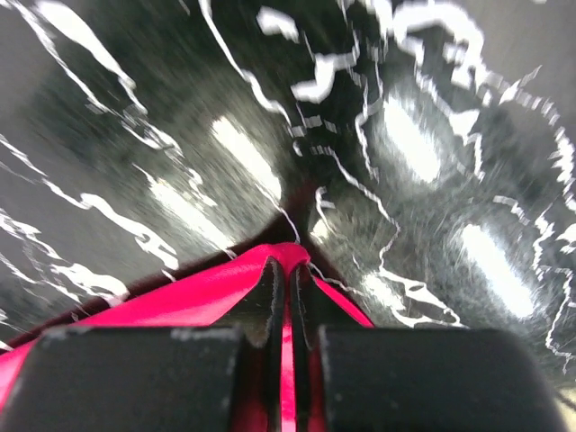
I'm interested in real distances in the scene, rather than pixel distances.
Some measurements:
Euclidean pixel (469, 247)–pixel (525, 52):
0.08 metres
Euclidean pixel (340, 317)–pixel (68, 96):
0.12 metres
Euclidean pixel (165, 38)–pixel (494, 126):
0.11 metres
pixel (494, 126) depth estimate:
0.12 metres
